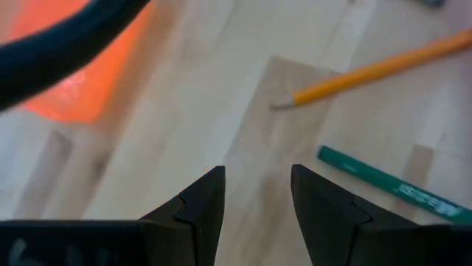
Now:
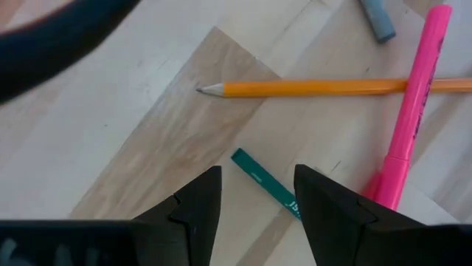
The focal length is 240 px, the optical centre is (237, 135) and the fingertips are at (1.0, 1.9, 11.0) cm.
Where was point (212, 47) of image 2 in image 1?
[273, 72]
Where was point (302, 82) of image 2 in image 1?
[365, 68]
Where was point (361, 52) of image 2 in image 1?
[417, 25]
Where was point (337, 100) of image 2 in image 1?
[411, 73]
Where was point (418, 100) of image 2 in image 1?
out of view
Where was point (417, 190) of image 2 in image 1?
out of view
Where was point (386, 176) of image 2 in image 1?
out of view
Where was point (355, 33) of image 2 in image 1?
[403, 14]
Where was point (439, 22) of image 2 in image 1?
out of view
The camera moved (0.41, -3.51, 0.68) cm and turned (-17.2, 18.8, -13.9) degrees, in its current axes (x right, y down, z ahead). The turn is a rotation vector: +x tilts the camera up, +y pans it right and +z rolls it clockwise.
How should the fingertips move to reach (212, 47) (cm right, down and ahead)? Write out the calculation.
Same point in image 1: (273, 72)
Lens distortion: small
With the camera's turn undone = (273, 72) rotated by (17.2, -18.8, 13.9) degrees = (219, -11)
Parallax in y = -11 - 47 = -58 px
Pixels from centre = -11 - 135 = -146 px
Depth = (focal length × move down - pixels from centre × move ahead) / parallax = (240 × (-3.51) - (-146) × 0.68) / (-58) = (-842.4 - (-99.28)) / (-58) = -743.12 / (-58) = 12.8 cm
Right of the camera = (x - centre x) × depth / focal length = (212 - 237) × 12.8 / 240 = -1.3 cm
Down from the camera = (y - centre y) × depth / focal length = (47 - 135) × 12.8 / 240 = -4.7 cm
From the fingertips = (right, down, depth) - fingertips = (-1.3, -4.7, 12.8) - (1.0, 1.9, 11.0) = (-2.3, -6.6, 1.8) cm
Between the fingers? no
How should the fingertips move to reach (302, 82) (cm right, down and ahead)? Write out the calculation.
Same point in image 1: (365, 68)
Lens distortion: small
With the camera's turn undone = (365, 68) rotated by (17.2, -18.8, 13.9) degrees = (305, 20)
Parallax in y = 20 - 82 = -62 px
Pixels from centre = 20 - 135 = -115 px
Depth = (focal length × move down - pixels from centre × move ahead) / parallax = (240 × (-3.51) - (-115) × 0.68) / (-62) = (-842.4 - (-78.2)) / (-62) = -764.2 / (-62) = 12.3 cm
Right of the camera = (x - centre x) × depth / focal length = (302 - 237) × 12.3 / 240 = 3.3 cm
Down from the camera = (y - centre y) × depth / focal length = (82 - 135) × 12.3 / 240 = -2.7 cm
From the fingertips = (right, down, depth) - fingertips = (3.3, -2.7, 12.3) - (1.0, 1.9, 11.0) = (2.3, -4.6, 1.3) cm
Between the fingers? no
